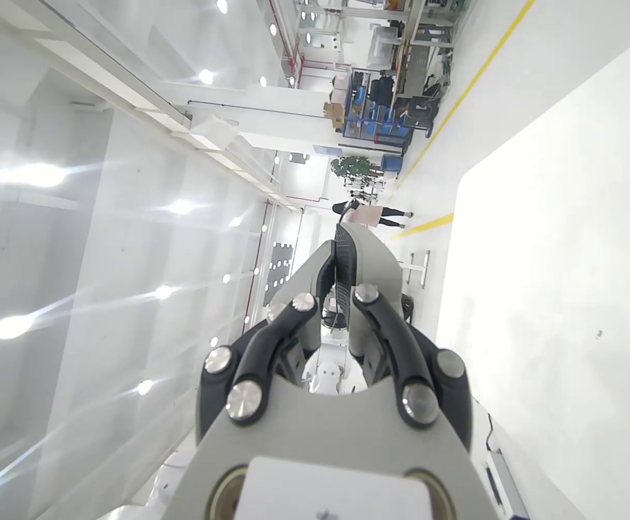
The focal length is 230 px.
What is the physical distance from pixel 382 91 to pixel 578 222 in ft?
15.629

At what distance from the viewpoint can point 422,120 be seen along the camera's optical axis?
10.879 ft

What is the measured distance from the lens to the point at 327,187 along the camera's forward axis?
7.298m

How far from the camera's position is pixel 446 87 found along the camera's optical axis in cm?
290.4

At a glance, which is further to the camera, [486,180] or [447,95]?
[447,95]

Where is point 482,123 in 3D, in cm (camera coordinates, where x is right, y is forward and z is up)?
(153.9, 187.0, 125.6)

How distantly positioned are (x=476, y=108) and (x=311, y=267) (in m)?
2.907

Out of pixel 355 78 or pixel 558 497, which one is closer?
pixel 558 497

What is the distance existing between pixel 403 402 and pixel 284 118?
5.880m

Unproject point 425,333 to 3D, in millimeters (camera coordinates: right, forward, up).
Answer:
(1250, 2554, -807)

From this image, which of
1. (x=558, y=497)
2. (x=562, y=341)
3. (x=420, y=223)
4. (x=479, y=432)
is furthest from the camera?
(x=420, y=223)

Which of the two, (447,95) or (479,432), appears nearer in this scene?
(479,432)

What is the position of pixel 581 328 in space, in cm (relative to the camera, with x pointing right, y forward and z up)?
(35.9, 28.8, -9.1)

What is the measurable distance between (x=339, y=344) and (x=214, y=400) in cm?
55.2

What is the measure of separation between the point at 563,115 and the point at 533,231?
0.208 metres

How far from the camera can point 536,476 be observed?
1.018 meters

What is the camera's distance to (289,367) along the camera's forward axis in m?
0.083

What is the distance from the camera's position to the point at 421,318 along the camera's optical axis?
8.905 feet

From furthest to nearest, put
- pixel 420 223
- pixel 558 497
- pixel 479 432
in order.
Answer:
pixel 420 223 → pixel 479 432 → pixel 558 497

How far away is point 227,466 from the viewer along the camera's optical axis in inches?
2.22

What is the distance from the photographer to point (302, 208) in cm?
776.5

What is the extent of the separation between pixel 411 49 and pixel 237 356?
15.276 feet

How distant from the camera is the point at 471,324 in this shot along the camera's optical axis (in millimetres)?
544
